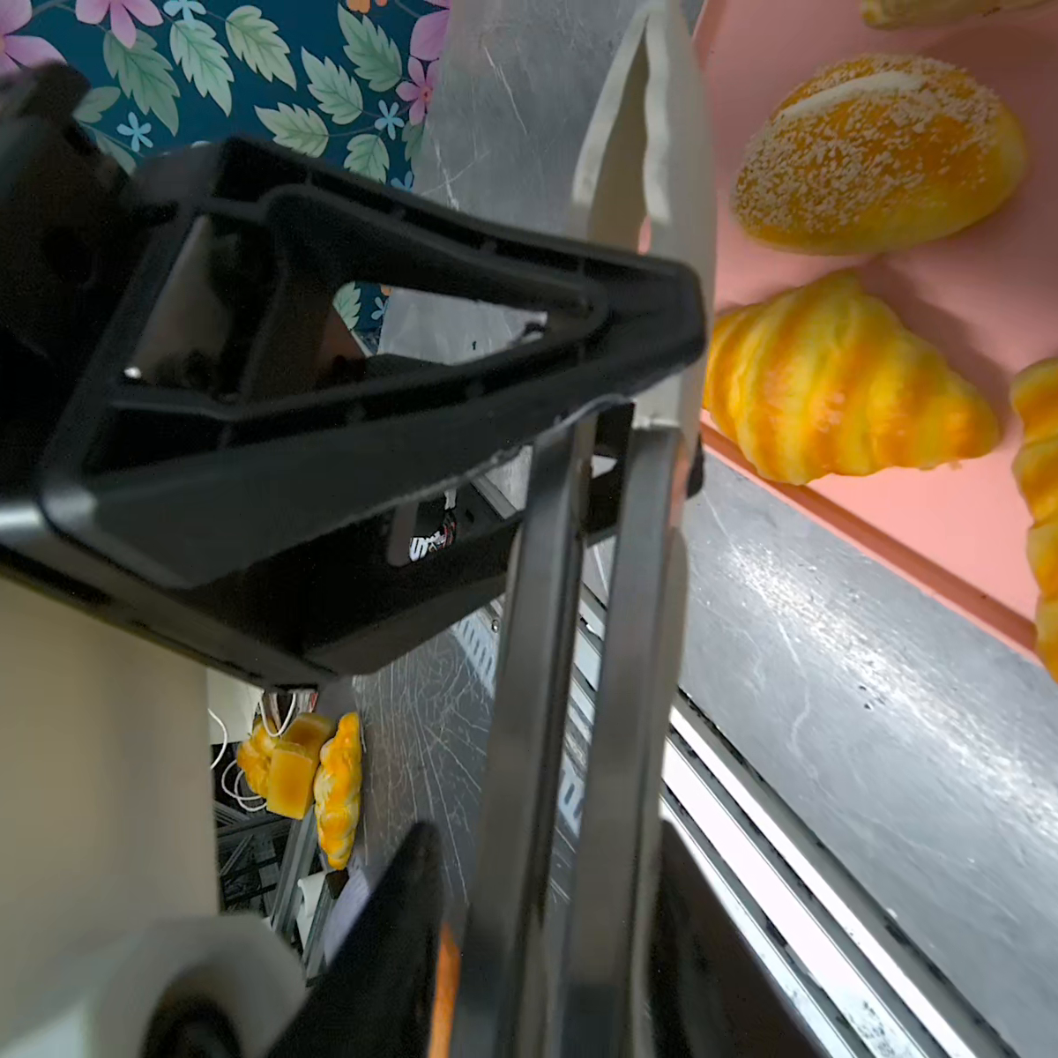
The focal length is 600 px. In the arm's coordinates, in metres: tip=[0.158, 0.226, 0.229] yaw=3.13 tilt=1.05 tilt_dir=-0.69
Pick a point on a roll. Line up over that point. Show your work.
Roll: pixel (877, 151)
Where the gripper would land: (529, 851)
Gap right in the image: about -0.004 m
Gap up in the image: about 0.183 m
Image right, in the arm's axes = (cos(yaw), sin(yaw)) = (cos(3.13), sin(3.13)) = (-1.000, 0.012)
Image up, in the arm's axes = (-sin(yaw), cos(yaw)) = (-0.012, -1.000)
Move = gap right * image right + gap up * image up = -0.004 * (-1.000, 0.012) + 0.183 * (-0.012, -1.000) = (0.002, -0.183) m
Goal = tip + move = (0.158, 0.226) + (0.002, -0.183) = (0.160, 0.043) m
Distance to move = sqrt(0.002^2 + (-0.183)^2) = 0.183 m
Lined up before moving (within 0.02 m)? 0.183 >= 0.02, so no
